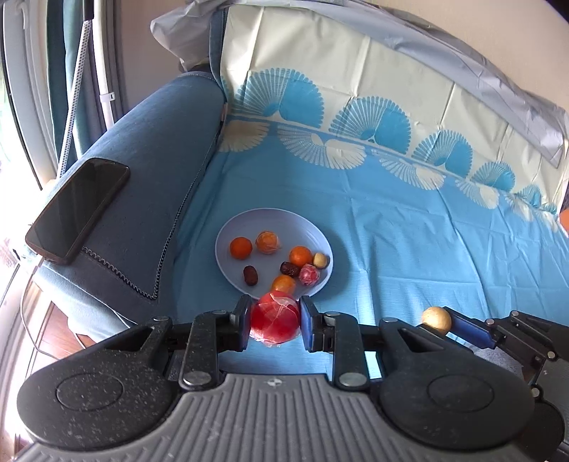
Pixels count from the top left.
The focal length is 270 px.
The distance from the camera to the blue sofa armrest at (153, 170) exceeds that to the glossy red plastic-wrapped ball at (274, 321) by 21.9 cm.
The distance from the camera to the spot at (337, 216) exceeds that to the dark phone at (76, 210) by 30.9 cm.
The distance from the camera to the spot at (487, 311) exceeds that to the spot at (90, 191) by 15.7 cm.
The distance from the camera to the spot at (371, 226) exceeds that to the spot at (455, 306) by 11.6 cm.
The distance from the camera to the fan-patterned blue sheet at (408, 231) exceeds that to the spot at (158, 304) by 25.0 cm.
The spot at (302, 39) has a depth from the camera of 56.5 cm.
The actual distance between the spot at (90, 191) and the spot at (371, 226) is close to 51.5 cm.
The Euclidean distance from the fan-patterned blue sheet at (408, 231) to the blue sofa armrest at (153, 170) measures 52.9 cm.
